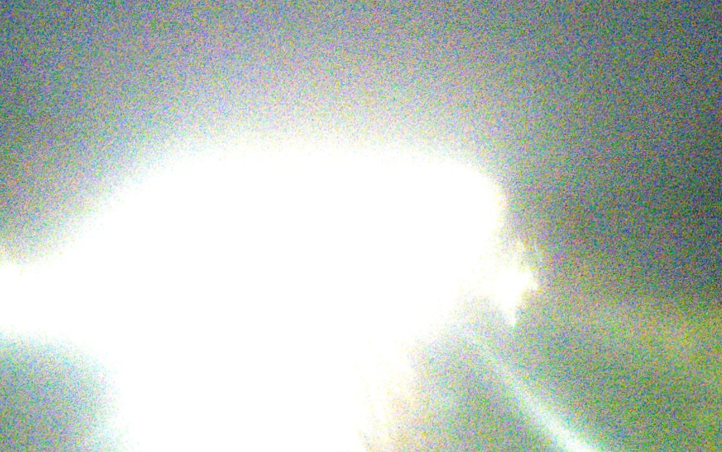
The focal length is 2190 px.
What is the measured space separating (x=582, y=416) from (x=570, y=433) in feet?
7.97

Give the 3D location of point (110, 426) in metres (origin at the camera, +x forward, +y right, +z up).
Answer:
(17.46, -1.99, -1.59)

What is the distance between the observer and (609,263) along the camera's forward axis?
193 feet

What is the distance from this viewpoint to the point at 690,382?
82.8 feet

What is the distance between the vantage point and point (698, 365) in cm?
2757

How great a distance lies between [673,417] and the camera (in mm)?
19666

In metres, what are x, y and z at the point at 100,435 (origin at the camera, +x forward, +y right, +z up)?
(16.72, -1.99, -1.58)

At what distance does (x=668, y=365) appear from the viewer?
91.7ft

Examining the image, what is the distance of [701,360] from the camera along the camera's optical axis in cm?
2788

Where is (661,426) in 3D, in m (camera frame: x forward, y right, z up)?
(17.99, 2.48, -1.64)

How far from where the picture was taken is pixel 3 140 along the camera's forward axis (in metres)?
56.7

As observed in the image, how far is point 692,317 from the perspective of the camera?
35.5 meters

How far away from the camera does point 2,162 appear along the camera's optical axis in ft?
188
